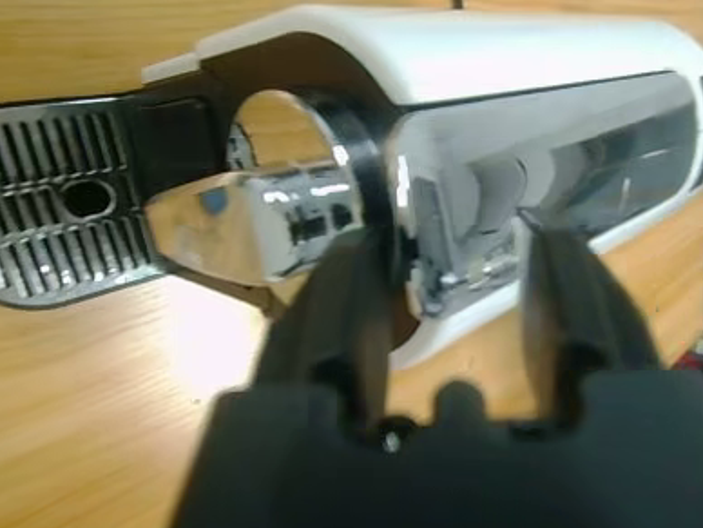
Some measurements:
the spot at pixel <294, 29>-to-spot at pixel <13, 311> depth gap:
133 millimeters
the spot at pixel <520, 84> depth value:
136 millimeters
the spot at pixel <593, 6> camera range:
523 millimeters
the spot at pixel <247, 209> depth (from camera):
132 millimeters
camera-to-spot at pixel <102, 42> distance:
267 millimeters
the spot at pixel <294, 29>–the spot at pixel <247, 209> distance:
44 millimeters
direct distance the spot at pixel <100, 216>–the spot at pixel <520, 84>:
195 millimeters
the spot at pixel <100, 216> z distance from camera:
255 millimeters
